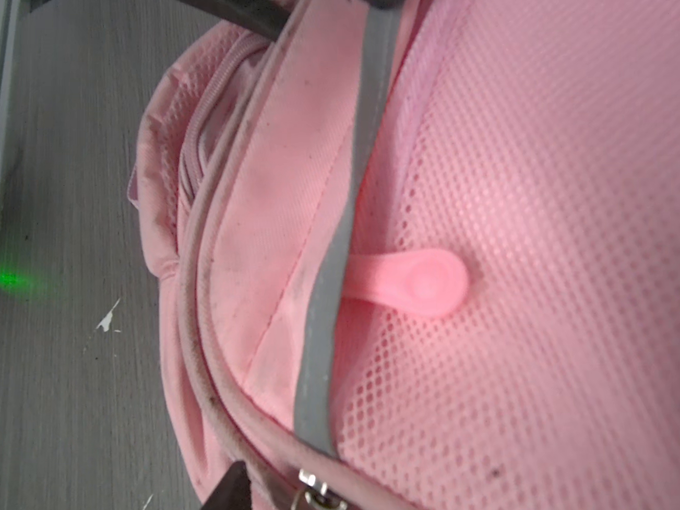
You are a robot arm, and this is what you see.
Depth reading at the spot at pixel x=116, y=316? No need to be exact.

Approx. 21 centimetres

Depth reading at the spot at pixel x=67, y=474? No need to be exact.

Approx. 18 centimetres

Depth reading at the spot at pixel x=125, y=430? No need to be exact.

Approx. 18 centimetres

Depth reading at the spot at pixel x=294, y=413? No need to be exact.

Approx. 8 centimetres

